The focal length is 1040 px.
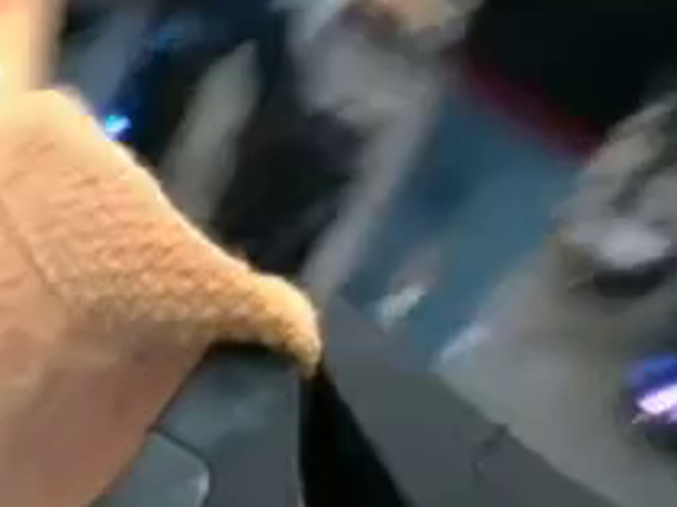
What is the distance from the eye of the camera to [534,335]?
3796mm

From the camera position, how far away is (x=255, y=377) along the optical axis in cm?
8.4

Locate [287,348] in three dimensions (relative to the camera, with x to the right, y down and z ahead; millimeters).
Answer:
(-5, 8, 91)

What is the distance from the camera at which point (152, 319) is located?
0.306 ft

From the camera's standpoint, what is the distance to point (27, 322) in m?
0.096

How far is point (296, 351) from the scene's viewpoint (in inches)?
3.55

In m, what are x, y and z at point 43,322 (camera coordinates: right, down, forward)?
(-0.028, 0.007, 0.096)

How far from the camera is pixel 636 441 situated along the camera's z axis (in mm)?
3516

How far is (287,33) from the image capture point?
69.4 centimetres

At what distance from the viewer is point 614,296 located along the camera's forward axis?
14.334 feet

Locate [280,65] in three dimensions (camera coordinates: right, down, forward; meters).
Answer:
(-0.041, -0.127, 0.701)

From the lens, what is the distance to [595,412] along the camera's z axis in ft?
11.584
